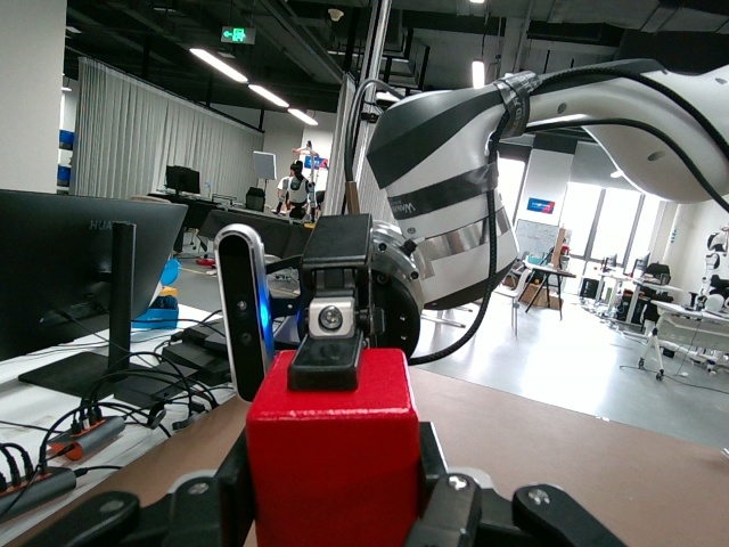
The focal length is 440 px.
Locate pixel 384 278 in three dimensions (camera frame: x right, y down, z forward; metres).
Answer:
(0.012, 0.000, 0.331)

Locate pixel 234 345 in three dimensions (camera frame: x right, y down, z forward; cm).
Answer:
(-7.4, 3.7, 24.3)

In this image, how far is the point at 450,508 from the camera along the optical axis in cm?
10.4

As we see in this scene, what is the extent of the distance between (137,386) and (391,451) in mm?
924

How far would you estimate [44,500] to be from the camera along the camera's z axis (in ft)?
1.865

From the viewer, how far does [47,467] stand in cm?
60.9

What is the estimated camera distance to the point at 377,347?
349 mm

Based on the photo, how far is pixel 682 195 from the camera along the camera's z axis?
43.9 cm

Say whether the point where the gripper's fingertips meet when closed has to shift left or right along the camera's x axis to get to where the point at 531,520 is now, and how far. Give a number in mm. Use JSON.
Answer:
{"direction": "right", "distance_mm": 47}

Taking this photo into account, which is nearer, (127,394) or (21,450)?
(21,450)

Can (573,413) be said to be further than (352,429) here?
Yes

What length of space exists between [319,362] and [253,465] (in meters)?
0.034

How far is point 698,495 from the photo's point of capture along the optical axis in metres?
0.905

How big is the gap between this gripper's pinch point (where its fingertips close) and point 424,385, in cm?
110.8

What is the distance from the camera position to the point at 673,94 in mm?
403

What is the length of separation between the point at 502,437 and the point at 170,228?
96.2 cm

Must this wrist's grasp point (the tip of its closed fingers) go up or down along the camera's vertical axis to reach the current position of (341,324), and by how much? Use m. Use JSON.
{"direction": "up", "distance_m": 0.046}

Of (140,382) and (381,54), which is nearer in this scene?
(140,382)

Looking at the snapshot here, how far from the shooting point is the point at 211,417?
852 millimetres

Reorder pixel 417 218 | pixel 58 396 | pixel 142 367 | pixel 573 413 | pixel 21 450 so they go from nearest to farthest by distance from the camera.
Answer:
1. pixel 417 218
2. pixel 21 450
3. pixel 58 396
4. pixel 142 367
5. pixel 573 413

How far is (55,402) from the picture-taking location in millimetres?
800

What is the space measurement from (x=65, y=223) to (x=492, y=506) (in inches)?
35.52

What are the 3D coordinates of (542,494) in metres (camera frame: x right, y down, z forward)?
(0.042, 0.052, 0.106)

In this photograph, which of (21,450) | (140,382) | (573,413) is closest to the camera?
(21,450)

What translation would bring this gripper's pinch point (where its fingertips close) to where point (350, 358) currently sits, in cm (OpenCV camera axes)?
(0.5, -3.7, -2.5)

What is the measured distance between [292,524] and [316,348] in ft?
0.172

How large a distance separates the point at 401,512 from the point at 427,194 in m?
0.307
